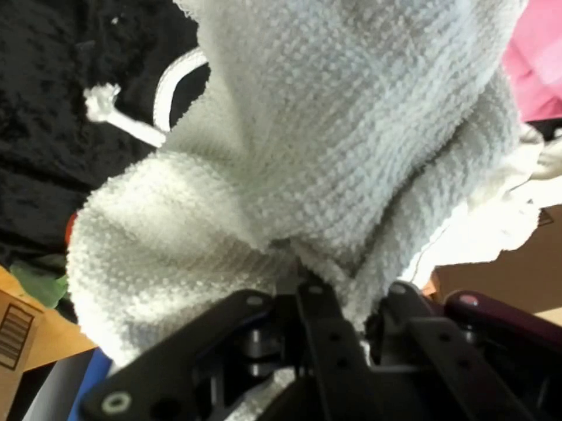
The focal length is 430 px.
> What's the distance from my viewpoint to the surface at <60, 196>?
The surface at <60, 196> sits about 42.0 cm away.
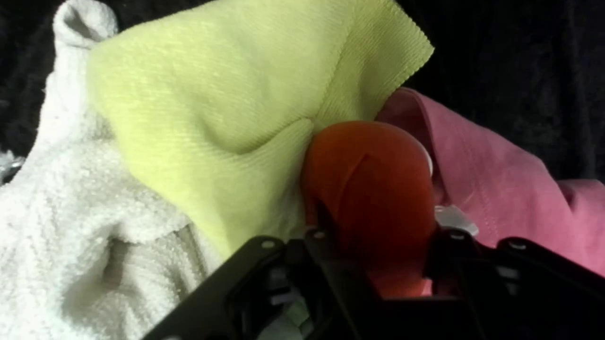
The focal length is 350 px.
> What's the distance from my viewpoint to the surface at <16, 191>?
The surface at <16, 191> sits about 18.8 cm away.
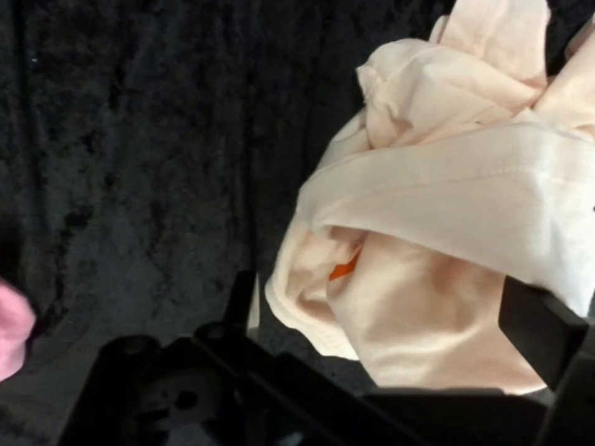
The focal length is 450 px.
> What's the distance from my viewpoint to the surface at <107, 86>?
The surface at <107, 86> sits about 21.9 cm away.
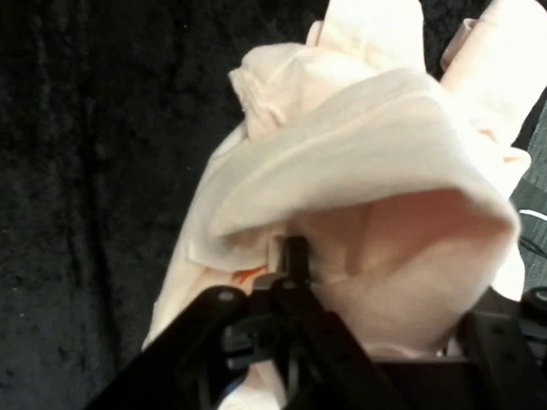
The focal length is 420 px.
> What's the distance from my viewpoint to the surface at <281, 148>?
The surface at <281, 148> sits about 14.5 cm away.
